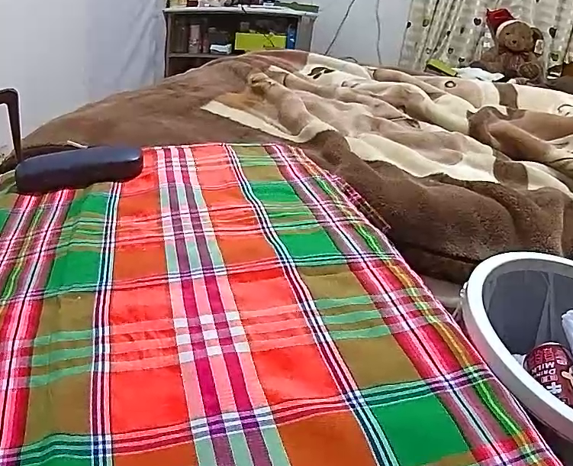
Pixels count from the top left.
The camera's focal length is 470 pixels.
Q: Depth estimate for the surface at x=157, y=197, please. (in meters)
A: About 0.450 meters
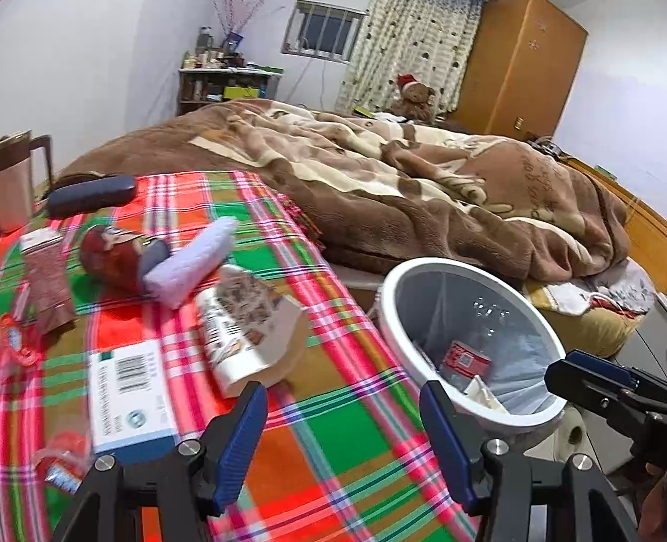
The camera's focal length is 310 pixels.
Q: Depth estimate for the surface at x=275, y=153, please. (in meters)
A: About 0.676 meters
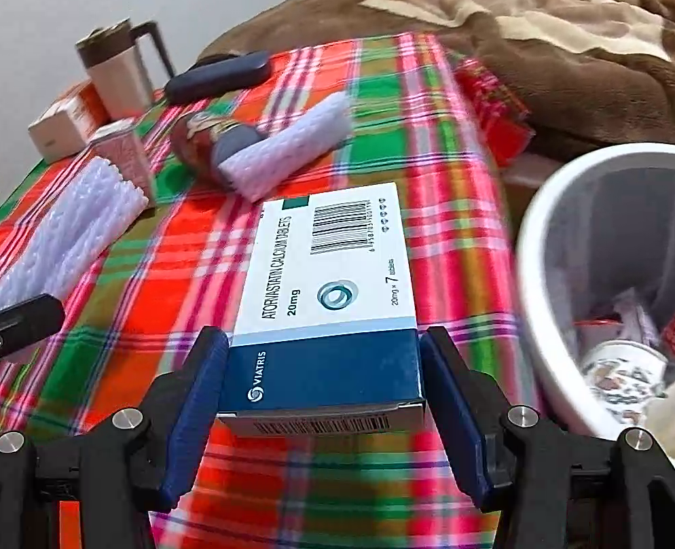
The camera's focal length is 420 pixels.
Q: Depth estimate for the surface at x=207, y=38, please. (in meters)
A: About 1.256 meters
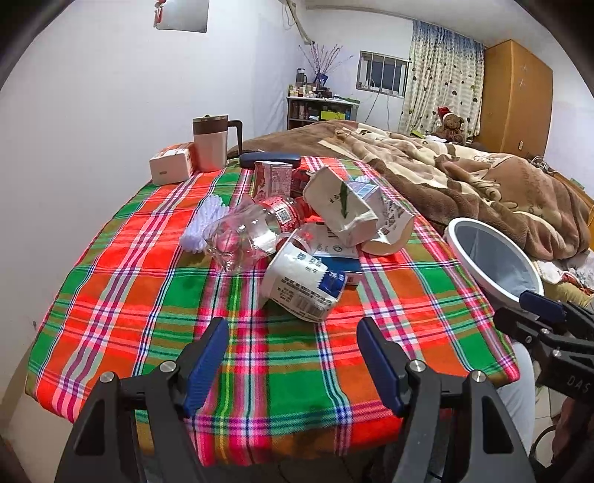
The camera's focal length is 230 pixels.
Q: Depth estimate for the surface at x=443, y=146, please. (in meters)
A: About 1.040 meters
